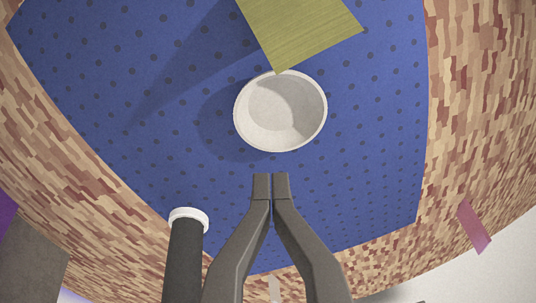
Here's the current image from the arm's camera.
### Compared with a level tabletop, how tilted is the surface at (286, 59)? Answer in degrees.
~50 degrees

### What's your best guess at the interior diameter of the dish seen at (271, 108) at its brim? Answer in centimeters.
~12.3 cm

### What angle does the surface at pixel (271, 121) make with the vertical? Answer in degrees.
~90 degrees

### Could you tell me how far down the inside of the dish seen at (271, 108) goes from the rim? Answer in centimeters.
~2.7 cm

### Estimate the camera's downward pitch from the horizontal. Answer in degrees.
~50 degrees

